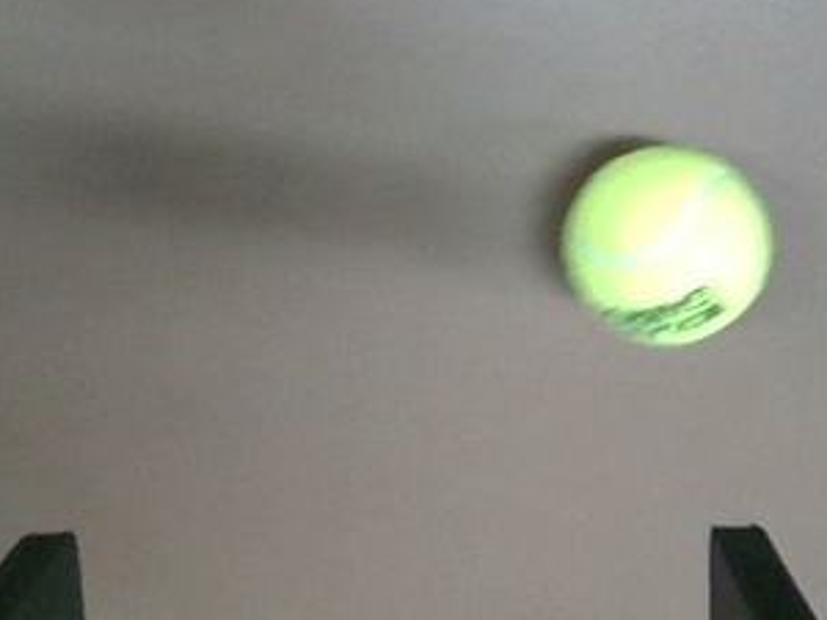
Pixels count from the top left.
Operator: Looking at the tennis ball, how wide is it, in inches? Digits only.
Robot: 2.7
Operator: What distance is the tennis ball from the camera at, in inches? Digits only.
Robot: 13.9
